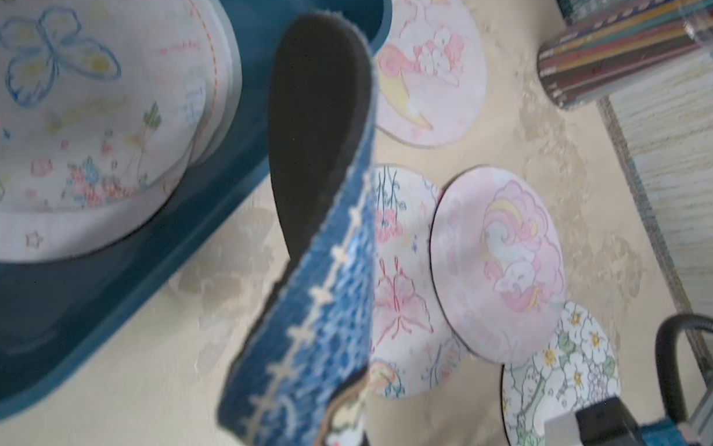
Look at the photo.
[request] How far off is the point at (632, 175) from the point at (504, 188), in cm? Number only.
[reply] 25.0
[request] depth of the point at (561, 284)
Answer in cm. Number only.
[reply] 41.3
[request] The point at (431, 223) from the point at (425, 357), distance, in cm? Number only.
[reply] 10.9
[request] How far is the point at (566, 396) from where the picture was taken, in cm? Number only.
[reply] 39.6
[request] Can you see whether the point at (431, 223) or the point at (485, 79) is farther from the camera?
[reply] point at (485, 79)
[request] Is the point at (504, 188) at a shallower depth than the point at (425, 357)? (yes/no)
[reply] No.
